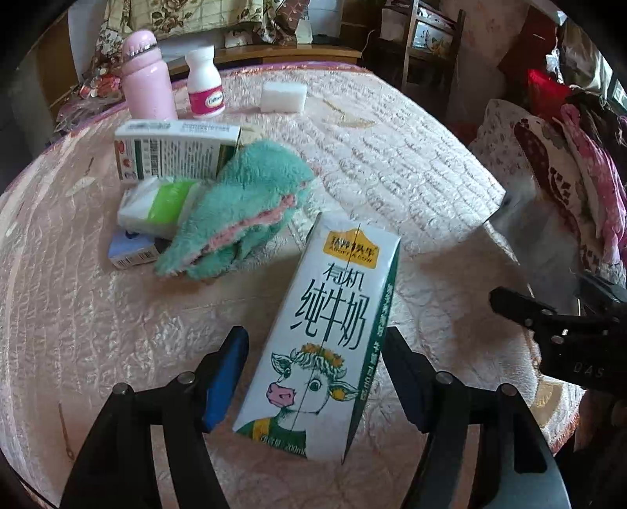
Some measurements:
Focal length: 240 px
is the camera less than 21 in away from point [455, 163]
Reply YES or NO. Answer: YES
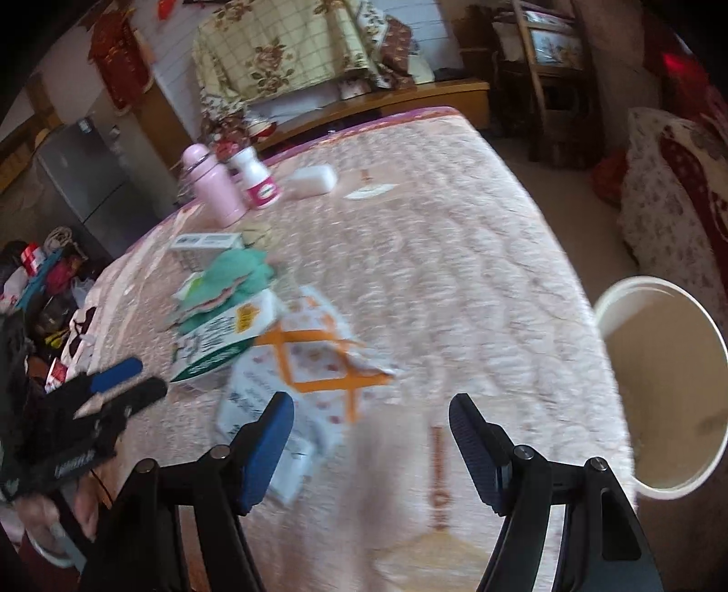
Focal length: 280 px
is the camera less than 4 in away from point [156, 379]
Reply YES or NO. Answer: NO
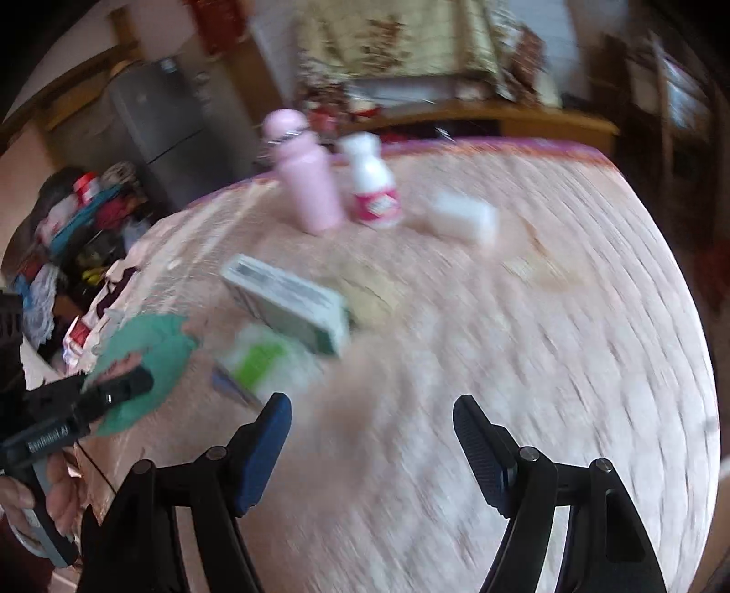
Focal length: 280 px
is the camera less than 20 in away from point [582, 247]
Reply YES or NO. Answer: YES
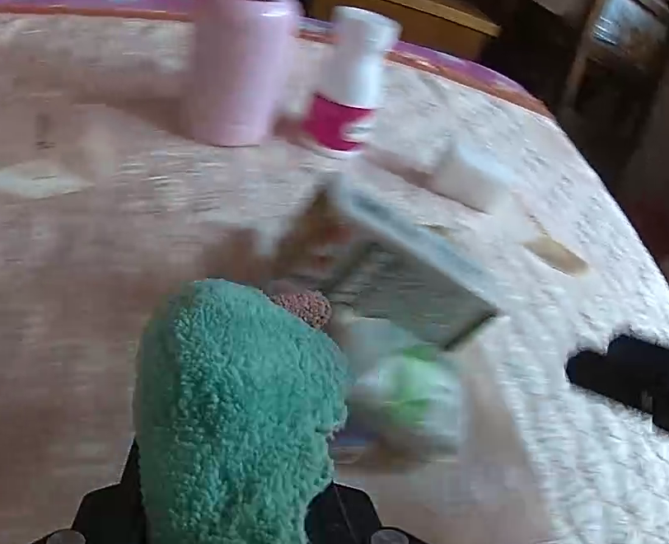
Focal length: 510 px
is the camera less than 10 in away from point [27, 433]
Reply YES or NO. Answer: YES
